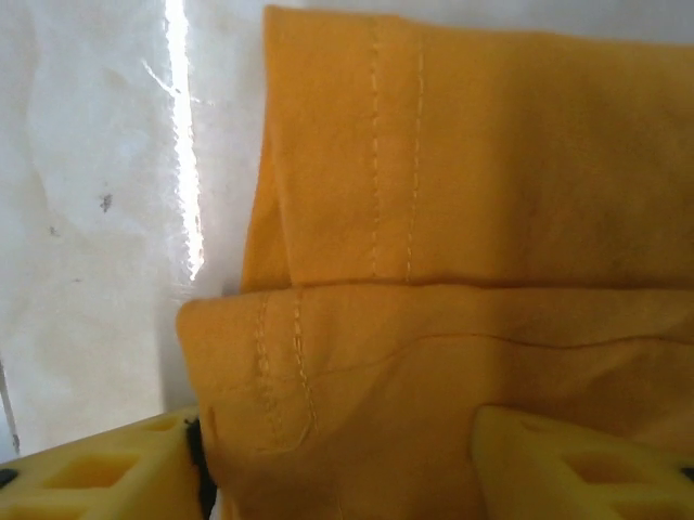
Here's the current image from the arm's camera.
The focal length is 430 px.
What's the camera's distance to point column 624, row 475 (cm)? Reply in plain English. The estimated depth of point column 624, row 475 from the camera is 6.6 cm.
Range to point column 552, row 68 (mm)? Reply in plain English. Point column 552, row 68 lies at roughly 68 mm from the camera.
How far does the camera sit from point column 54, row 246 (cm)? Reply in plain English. Point column 54, row 246 sits 8.4 cm from the camera.
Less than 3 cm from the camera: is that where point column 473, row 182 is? No.
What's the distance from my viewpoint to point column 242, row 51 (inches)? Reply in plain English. Seen from the camera, point column 242, row 51 lies at a depth of 2.9 in.
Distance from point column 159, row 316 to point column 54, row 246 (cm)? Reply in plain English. Point column 54, row 246 and point column 159, row 316 are 2.5 cm apart.
